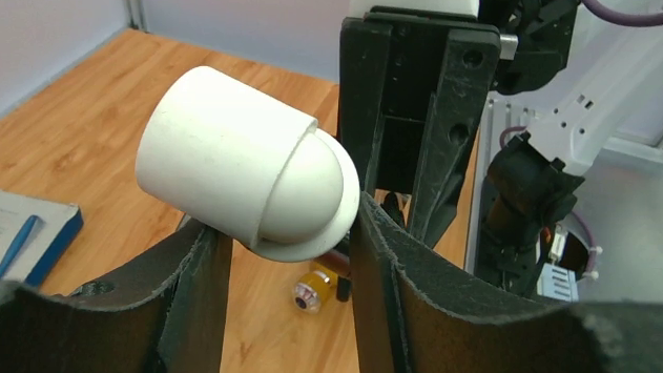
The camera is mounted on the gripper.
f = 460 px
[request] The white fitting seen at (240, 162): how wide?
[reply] Roughly 3.6 cm
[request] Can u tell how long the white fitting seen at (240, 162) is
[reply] Roughly 5.7 cm
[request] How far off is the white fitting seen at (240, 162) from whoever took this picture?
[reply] Roughly 10.7 cm
